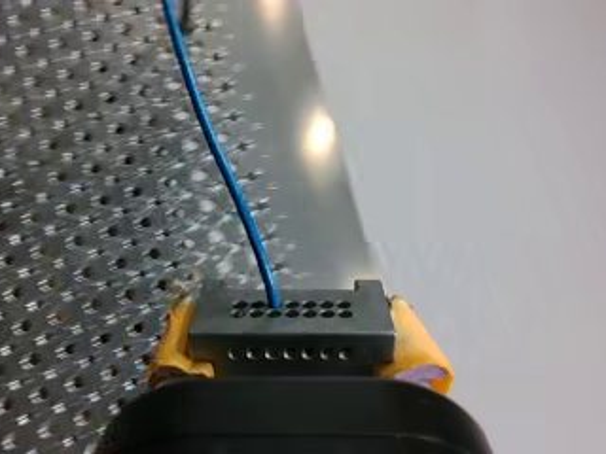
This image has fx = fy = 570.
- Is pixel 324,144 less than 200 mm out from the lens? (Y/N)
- N
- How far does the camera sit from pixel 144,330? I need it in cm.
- 33.3 cm
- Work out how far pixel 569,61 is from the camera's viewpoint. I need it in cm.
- 43.9 cm
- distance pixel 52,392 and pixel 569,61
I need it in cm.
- 42.3 cm
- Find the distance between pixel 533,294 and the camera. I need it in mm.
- 401 mm
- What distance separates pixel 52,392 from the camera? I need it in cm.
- 31.9 cm
